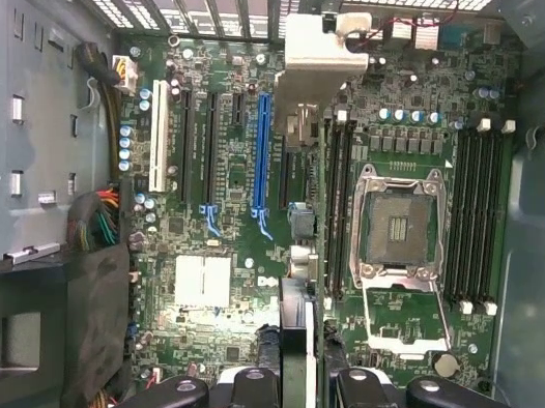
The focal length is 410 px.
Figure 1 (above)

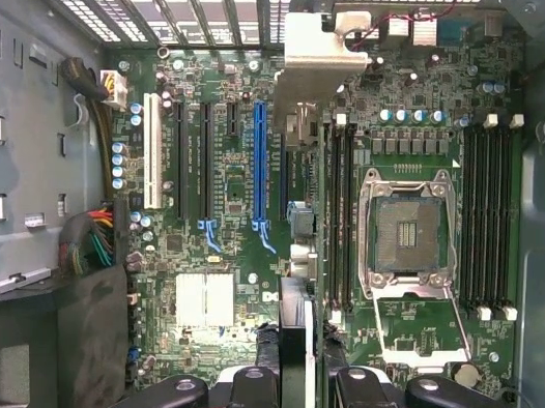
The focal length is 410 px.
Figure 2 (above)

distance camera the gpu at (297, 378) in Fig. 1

~13.0 cm.

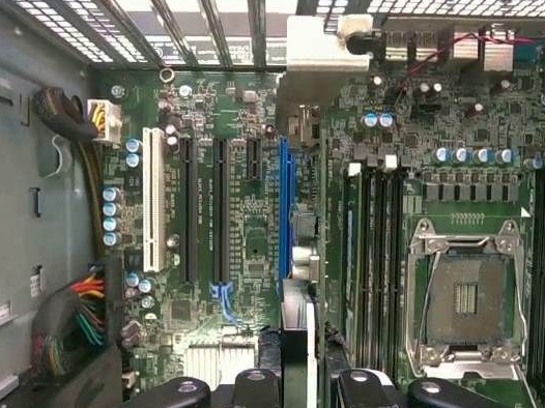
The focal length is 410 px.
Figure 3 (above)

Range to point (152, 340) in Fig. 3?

~25.7 cm.

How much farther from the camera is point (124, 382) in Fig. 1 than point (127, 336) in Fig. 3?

7.7 cm.

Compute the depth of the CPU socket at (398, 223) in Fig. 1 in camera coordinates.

~33.4 cm.

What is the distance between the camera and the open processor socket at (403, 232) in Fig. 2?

~31.8 cm.

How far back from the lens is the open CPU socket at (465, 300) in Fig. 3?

~25.8 cm.

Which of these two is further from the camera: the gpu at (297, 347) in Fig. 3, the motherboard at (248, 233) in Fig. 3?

The motherboard.

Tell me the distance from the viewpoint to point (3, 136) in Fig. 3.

~17.5 cm.

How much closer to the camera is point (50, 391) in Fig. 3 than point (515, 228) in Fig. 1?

15.4 cm.

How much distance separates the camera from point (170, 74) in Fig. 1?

~33.0 cm.

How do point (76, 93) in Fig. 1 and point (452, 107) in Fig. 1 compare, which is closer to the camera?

Point (76, 93) in Fig. 1.

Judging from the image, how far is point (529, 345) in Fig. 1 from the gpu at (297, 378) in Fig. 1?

~25.1 cm.

